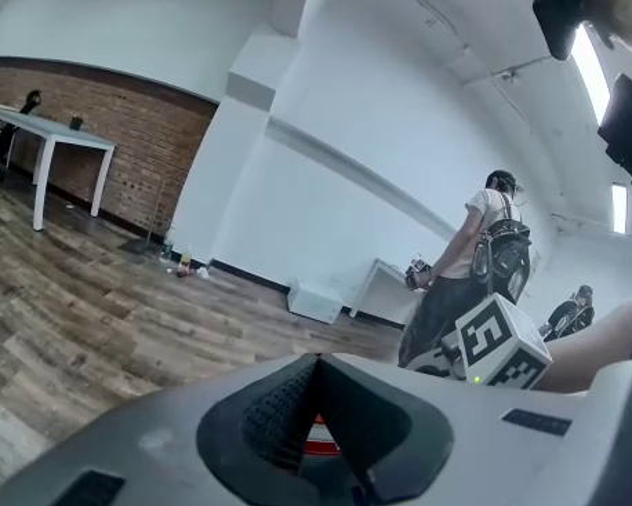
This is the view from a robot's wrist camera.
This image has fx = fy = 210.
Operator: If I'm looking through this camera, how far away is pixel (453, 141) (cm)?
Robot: 196.5 cm, roughly.
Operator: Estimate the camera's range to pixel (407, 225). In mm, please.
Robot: The camera is 2250 mm from pixel (407, 225).
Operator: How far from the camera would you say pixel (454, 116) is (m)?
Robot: It's 1.886 m away.
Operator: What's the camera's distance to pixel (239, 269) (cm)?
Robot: Estimated at 199.1 cm.
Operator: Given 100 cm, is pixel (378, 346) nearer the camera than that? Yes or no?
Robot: No
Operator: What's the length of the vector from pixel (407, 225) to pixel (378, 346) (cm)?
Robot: Around 135.0 cm, point to point.
